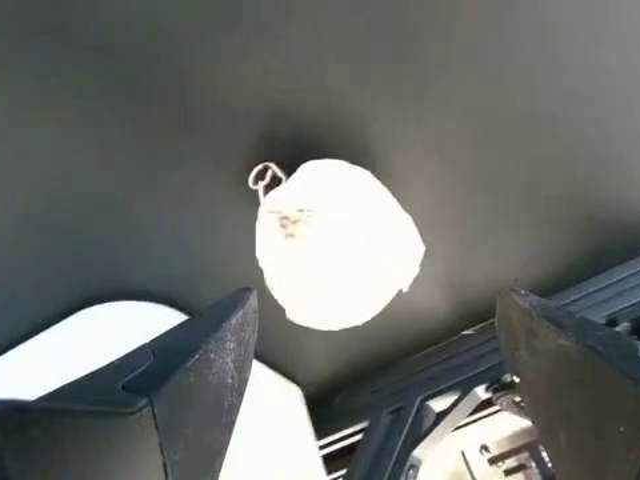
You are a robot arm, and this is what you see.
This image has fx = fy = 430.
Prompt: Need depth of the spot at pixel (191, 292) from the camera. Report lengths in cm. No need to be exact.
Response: 16 cm

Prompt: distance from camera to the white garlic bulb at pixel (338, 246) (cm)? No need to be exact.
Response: 11 cm

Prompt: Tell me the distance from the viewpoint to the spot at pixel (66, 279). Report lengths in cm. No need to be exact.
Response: 15 cm

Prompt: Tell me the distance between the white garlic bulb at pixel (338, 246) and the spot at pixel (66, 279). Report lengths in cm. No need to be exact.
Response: 10 cm

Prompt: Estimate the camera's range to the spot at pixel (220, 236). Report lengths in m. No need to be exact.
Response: 0.15 m

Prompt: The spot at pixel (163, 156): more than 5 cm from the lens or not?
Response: Yes

